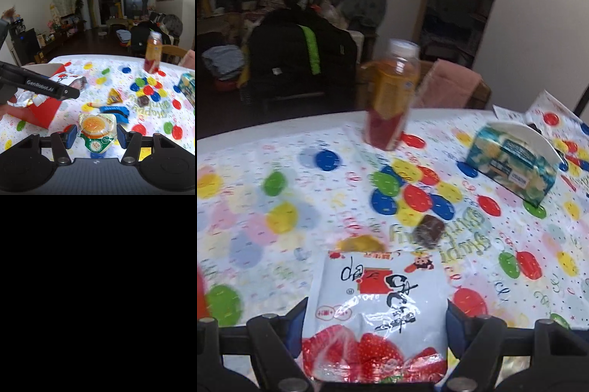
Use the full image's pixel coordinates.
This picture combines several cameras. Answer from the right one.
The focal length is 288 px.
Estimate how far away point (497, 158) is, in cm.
44.1
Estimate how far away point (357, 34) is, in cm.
154.0
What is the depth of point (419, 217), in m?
0.388
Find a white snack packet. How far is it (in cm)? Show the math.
Pixel: (377, 301)
Endpoints: (305, 316), (445, 318)
Apparent span = sqrt((445 - 305)**2 + (318 - 316)**2) = 140 px
Actual span ~ 6.3 cm
Distance from the camera = focal length * actual span / apparent span = 288 * 6.3 / 140 = 13.0 cm
